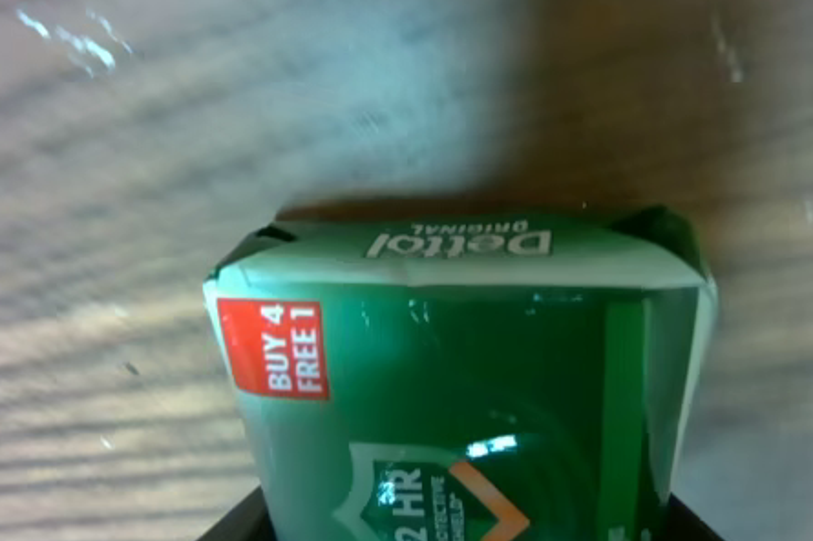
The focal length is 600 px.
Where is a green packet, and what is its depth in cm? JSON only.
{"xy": [463, 351], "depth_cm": 6.1}
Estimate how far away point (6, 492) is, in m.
0.117
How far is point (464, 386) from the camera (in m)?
0.062
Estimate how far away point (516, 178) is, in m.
0.081
